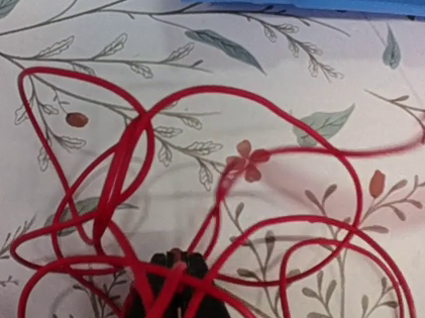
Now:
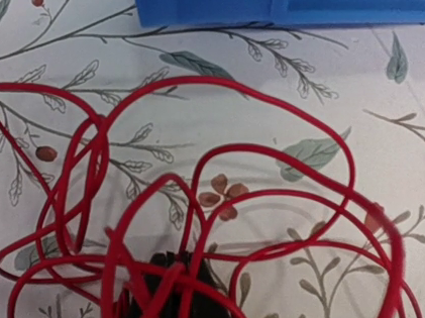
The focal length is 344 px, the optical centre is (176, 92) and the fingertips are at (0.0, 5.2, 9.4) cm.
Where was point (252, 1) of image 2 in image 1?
out of view
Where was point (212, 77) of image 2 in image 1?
[234, 54]
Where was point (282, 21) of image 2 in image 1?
[302, 5]
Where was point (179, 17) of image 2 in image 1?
out of view
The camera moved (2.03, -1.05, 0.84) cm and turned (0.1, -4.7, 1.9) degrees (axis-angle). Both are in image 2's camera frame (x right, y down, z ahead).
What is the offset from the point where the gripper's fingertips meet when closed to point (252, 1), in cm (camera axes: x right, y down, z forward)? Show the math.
In image 1: out of view, so can't triangulate
Estimated depth ≈ 9.4 cm
Right of the camera ≈ 2.2 cm
Down from the camera ≈ -2.6 cm
Offset = (right, down, depth) - fingertips = (2.2, -2.6, 9.4) - (0.0, 5.2, 9.4) = (2.2, -7.8, 0.0) cm
Between the fingers? no
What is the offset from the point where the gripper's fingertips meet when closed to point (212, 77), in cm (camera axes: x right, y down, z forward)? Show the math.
In image 1: (234, 54)
Lens distortion: small
Without the rotation = (234, 54) rotated by (-0.1, 4.7, -1.9) degrees = (262, 52)
Disparity in x = 262 - 212 = 50 px
Pixels from centre = 262 - 176 = 86 px
Depth = (focal length × move right - pixels from centre × move ahead) / disparity = (344 × 2.03 - 86 × 0.84) / 50 = (698.32 - 72.24) / 50 = 626.08 / 50 = 12.5 cm
Right of the camera = (x - centre x) × depth / focal length = (212 - 176) × 12.5 / 344 = 1.3 cm
Down from the camera = (y - centre y) × depth / focal length = (77 - 92) × 12.5 / 344 = -0.5 cm
Offset = (right, down, depth) - fingertips = (1.3, -0.5, 12.5) - (0.0, 5.2, 9.4) = (1.3, -5.7, 3.1) cm
Between the fingers? no
